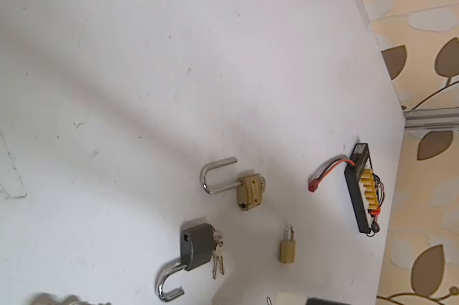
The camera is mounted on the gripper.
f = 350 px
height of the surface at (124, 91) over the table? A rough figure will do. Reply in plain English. It's 0 cm up.
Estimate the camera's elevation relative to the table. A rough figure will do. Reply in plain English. The camera is at 20 cm.
